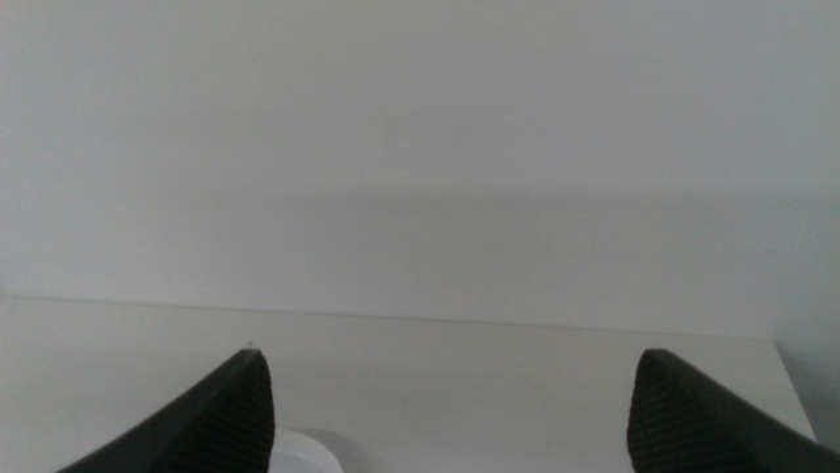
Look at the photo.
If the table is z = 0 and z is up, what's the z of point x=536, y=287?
5.6 cm
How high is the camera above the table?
44.1 cm
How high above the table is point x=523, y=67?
30.1 cm
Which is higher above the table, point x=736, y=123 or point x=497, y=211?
point x=736, y=123
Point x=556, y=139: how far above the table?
23.0 cm
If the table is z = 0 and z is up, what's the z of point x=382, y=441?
0.0 cm
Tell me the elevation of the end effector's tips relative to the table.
35.5 cm
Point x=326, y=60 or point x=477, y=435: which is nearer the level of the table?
point x=477, y=435
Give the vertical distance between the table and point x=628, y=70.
29.5 cm
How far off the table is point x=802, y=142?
22.6 cm
